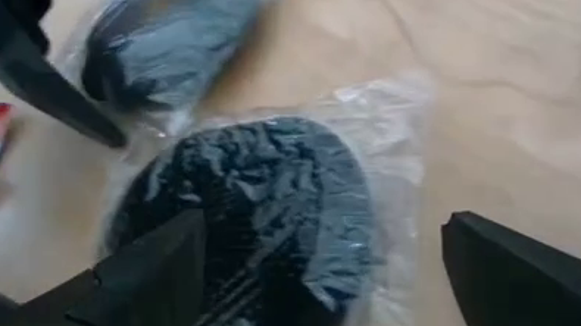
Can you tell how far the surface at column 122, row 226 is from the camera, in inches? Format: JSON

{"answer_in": 5.9}

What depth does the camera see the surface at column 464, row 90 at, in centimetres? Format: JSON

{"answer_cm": 12.0}

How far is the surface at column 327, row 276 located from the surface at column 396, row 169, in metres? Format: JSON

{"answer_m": 0.031}

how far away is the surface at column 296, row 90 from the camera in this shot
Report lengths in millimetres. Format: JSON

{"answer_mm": 145}

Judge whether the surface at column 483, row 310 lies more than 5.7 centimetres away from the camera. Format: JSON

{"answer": true}

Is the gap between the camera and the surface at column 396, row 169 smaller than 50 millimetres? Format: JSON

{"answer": false}

